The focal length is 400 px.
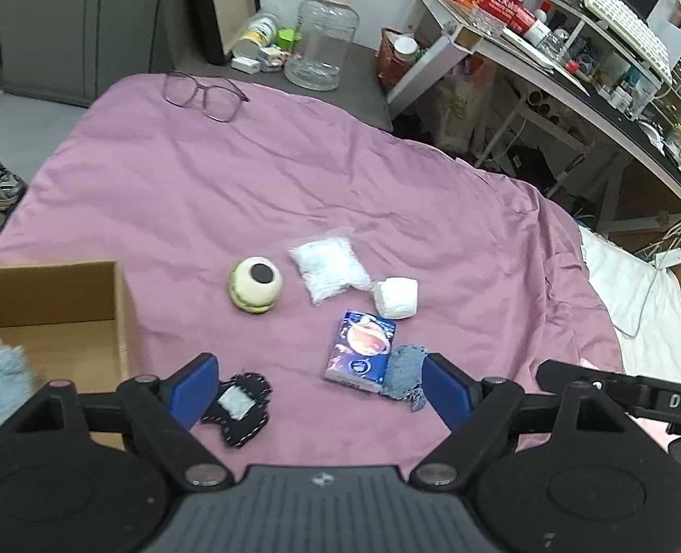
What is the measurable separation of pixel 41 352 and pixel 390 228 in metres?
0.430

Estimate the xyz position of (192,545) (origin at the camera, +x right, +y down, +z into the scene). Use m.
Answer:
(-0.020, 0.038, 0.043)

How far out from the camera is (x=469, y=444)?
0.230ft

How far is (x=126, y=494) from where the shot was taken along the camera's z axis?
4.9cm

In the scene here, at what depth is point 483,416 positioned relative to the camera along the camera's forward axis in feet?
0.267

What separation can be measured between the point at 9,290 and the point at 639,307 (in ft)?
3.410

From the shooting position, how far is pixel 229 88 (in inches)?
21.61

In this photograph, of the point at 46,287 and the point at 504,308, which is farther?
the point at 504,308

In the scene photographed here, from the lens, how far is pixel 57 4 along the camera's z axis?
31.02 inches

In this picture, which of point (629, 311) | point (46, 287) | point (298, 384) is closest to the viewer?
point (46, 287)

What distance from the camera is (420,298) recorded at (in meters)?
0.458

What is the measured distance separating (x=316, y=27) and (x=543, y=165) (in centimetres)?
89.2

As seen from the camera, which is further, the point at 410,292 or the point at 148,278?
the point at 410,292

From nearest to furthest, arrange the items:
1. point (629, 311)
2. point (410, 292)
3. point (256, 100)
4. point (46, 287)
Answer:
1. point (46, 287)
2. point (410, 292)
3. point (256, 100)
4. point (629, 311)

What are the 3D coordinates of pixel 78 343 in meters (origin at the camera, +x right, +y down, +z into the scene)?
(-0.234, 0.062, 0.294)

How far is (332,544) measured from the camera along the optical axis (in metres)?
0.046

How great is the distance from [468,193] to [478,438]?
1.931 feet

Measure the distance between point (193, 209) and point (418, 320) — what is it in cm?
28.7

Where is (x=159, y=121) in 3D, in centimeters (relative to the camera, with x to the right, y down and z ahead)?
(-25.1, -21.5, 47.8)

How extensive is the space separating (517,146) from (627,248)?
0.519 metres

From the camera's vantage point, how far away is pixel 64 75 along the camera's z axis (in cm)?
100.3

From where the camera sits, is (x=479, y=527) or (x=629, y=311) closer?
(x=479, y=527)

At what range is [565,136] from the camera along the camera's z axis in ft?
3.070
